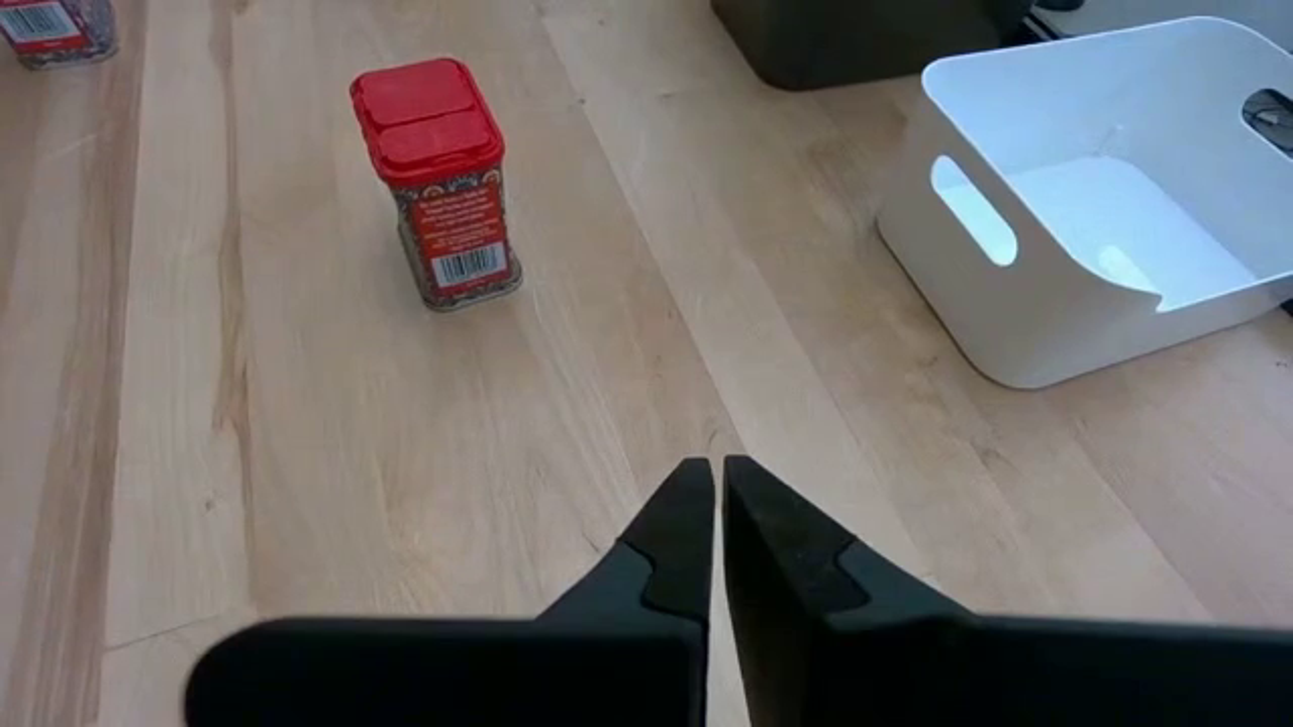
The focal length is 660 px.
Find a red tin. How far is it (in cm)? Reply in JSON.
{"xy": [437, 180], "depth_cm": 23.9}
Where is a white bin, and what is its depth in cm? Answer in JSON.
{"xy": [970, 283], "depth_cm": 28.4}
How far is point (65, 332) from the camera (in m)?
0.277
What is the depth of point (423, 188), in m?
0.240
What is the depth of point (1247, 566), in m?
0.259
